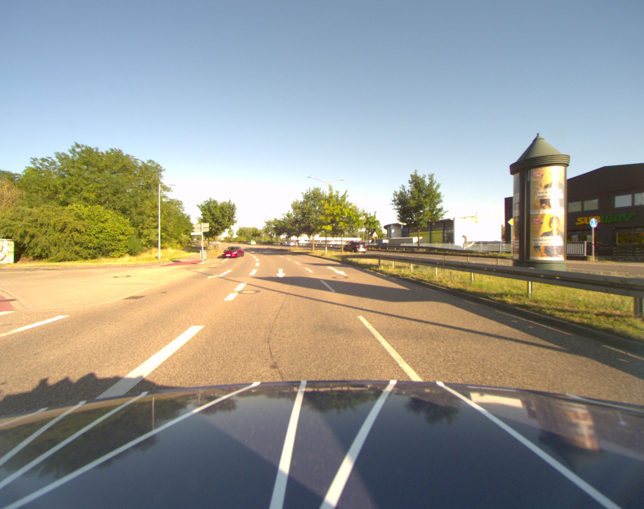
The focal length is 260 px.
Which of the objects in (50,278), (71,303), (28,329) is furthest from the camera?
(50,278)

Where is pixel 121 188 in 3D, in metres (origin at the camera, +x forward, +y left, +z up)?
(30.72, 24.77, 8.07)

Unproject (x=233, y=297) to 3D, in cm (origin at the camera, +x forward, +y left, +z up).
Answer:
(865, 297, -144)

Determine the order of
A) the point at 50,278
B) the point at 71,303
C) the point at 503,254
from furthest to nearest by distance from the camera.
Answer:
the point at 503,254, the point at 50,278, the point at 71,303

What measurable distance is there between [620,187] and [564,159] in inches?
921

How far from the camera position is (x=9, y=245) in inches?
808

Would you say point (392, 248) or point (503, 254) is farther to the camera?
point (392, 248)

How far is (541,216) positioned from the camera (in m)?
10.2

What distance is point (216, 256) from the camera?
34.7 metres

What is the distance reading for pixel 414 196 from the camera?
32.1 m

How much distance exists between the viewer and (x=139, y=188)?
1417 inches

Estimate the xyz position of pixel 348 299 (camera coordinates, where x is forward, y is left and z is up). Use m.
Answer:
(8.26, -0.78, -1.39)

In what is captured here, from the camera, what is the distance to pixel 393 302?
25.5 ft

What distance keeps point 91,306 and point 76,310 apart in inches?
17.5

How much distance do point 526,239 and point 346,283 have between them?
694 cm

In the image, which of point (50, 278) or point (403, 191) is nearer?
point (50, 278)

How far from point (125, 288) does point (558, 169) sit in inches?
673

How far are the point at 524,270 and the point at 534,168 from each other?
12.3 ft

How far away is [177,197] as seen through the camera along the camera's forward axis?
139 ft

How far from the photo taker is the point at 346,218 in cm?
3041

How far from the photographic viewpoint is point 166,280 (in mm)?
12704

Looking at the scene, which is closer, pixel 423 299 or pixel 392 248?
pixel 423 299

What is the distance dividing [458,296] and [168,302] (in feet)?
28.4
